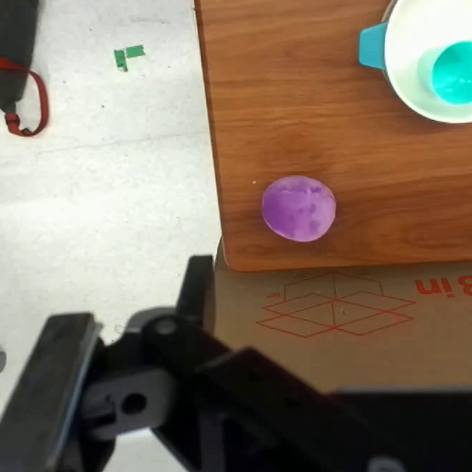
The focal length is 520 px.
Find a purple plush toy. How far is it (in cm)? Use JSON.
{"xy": [297, 199], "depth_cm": 46.2}
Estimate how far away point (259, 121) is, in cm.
49.3
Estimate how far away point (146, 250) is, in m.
1.384
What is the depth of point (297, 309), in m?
0.503
